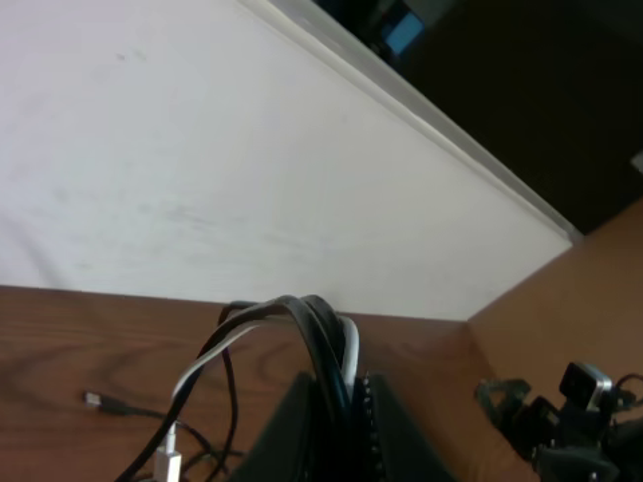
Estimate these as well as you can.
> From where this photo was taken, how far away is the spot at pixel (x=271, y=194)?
It's about 0.484 meters away.
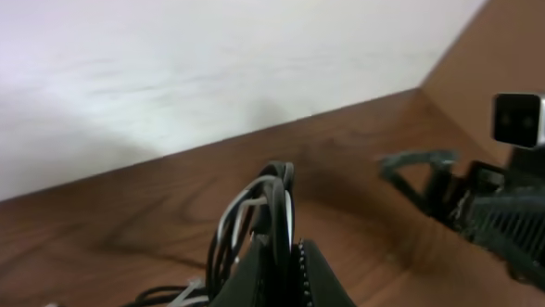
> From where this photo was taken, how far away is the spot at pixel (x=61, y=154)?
It's about 0.363 meters away.
